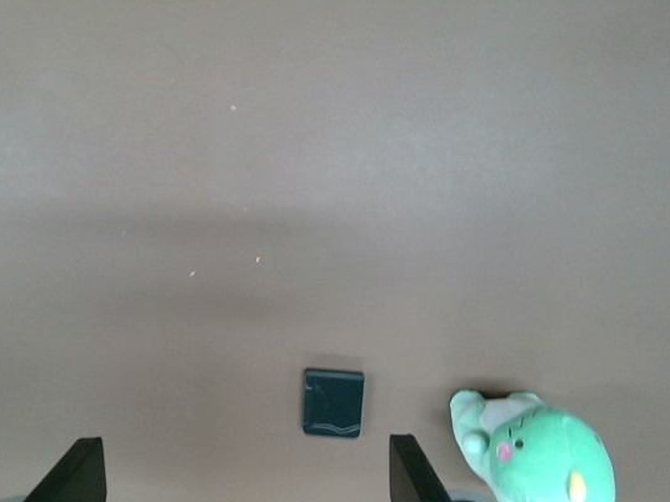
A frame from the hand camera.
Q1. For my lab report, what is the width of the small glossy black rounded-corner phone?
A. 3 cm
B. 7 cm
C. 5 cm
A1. B. 7 cm

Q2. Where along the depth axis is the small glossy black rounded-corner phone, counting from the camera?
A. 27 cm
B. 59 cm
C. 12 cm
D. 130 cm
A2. B. 59 cm

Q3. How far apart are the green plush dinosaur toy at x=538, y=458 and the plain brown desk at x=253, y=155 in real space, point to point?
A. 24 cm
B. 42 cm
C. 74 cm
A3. B. 42 cm

